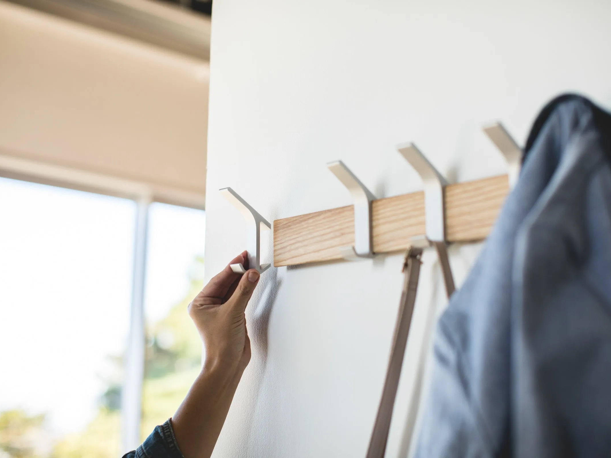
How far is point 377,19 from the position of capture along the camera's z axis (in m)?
0.77

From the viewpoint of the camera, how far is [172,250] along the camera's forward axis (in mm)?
3007

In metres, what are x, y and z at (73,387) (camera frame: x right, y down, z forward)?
(-1.05, 0.72, 2.62)

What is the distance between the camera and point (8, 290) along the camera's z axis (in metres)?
2.51

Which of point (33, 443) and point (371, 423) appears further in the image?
point (33, 443)

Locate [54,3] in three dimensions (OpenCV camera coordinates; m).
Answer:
(-1.13, -1.01, 2.60)

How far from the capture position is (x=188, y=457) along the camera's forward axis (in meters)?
0.83

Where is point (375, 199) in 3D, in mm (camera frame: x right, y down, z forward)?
(84, -35, 682)

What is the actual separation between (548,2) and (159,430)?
76cm

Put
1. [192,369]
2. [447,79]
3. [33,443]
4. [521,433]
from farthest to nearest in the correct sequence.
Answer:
1. [192,369]
2. [33,443]
3. [447,79]
4. [521,433]

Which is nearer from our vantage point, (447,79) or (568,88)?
(568,88)

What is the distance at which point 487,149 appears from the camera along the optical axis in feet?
2.01

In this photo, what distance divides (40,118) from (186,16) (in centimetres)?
81

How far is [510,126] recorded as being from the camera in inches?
23.7

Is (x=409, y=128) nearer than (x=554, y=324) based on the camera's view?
No

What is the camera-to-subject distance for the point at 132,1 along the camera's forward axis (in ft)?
8.37

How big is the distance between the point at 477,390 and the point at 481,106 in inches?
13.2

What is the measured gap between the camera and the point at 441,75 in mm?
678

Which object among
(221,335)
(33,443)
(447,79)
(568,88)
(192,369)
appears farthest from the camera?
(192,369)

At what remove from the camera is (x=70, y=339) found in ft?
8.68

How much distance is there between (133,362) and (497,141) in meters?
2.61

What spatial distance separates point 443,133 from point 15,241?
2372 millimetres

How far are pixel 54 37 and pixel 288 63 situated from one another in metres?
2.13
